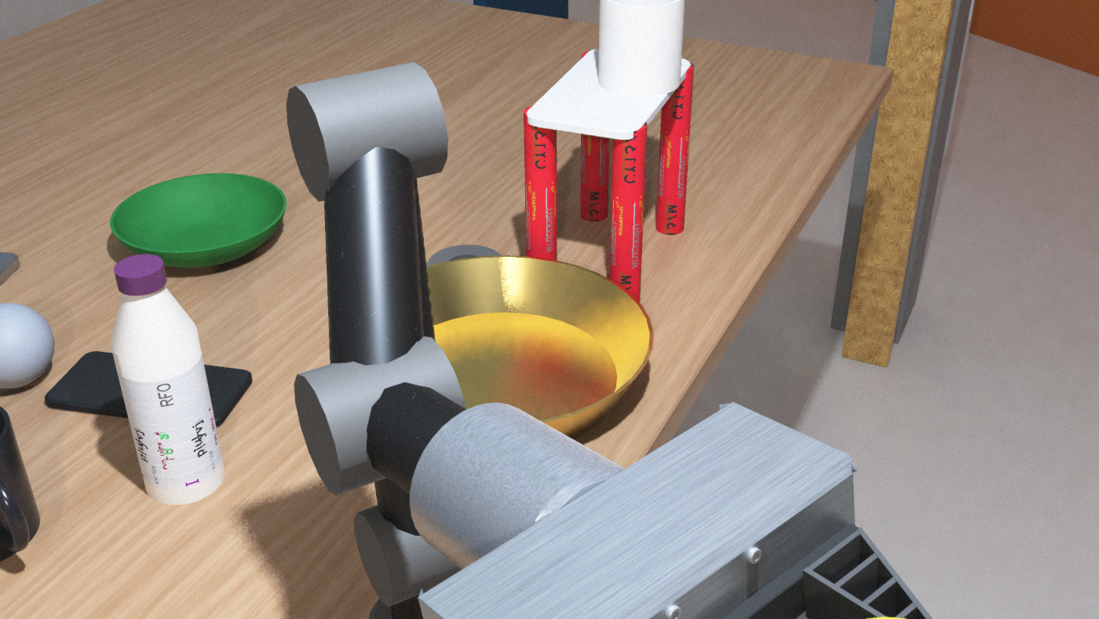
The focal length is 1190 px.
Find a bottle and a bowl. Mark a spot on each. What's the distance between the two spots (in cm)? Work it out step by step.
Bottle: at (164, 386), depth ≈ 76.6 cm
Bowl: at (199, 218), depth ≈ 116.2 cm
Gap in the image plane ≈ 16.8 cm
Depth gap = 116.2 − 76.6 = 39.6 cm
Total distance = √(gap in the image plane² + depth gap²) = √(16.8² + 39.6²) = 43.0 cm
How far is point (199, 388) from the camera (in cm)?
78.8
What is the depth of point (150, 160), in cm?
129.1
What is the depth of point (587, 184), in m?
1.147
